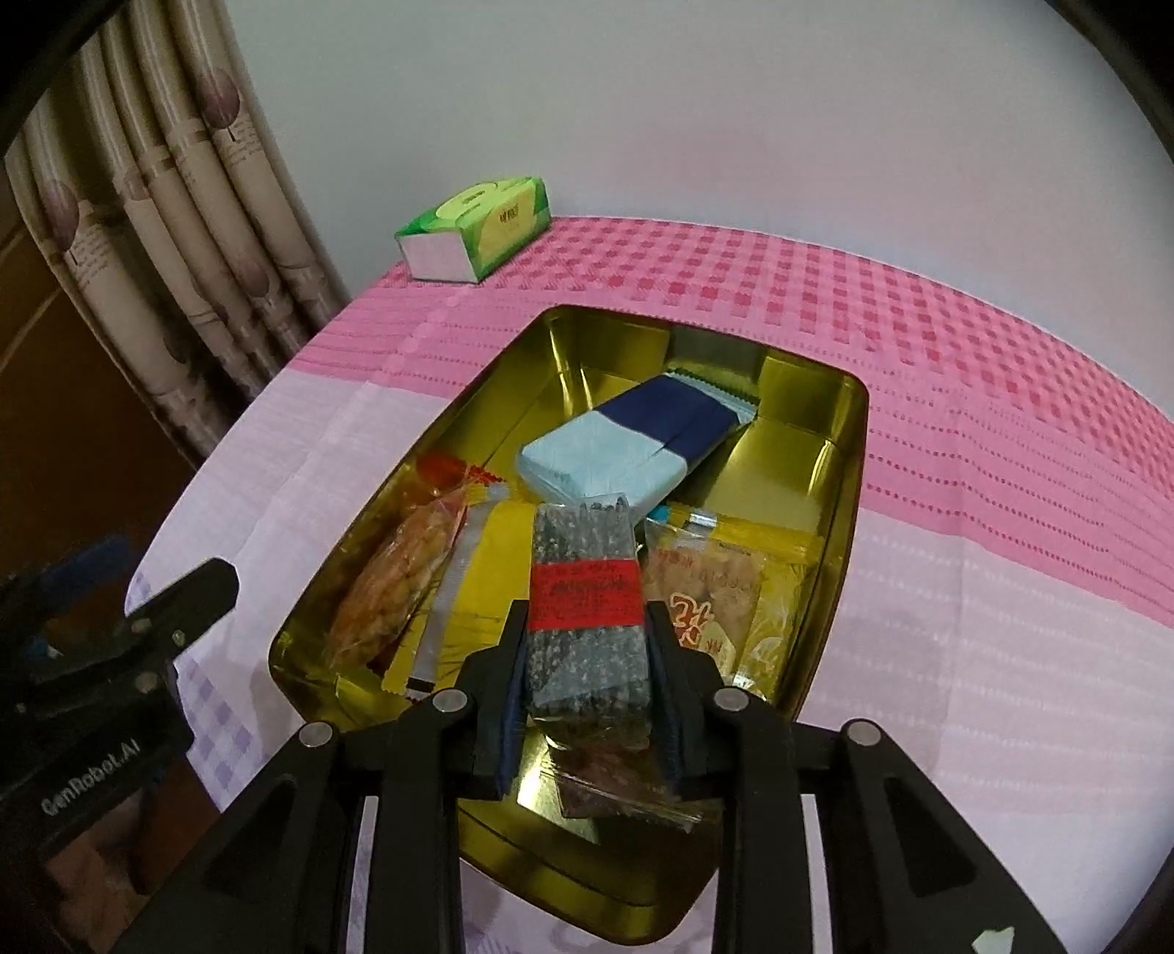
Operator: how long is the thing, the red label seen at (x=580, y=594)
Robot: 26 mm
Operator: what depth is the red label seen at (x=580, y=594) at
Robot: 102 mm
